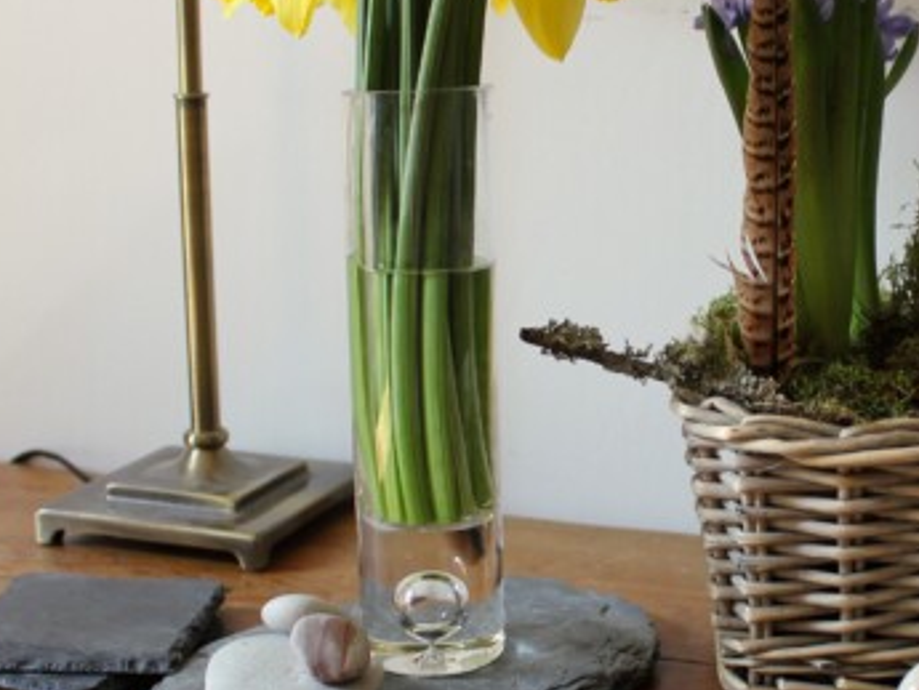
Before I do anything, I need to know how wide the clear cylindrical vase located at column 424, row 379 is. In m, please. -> Roughly 0.048 m.
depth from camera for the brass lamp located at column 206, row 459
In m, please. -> Roughly 1.224 m.
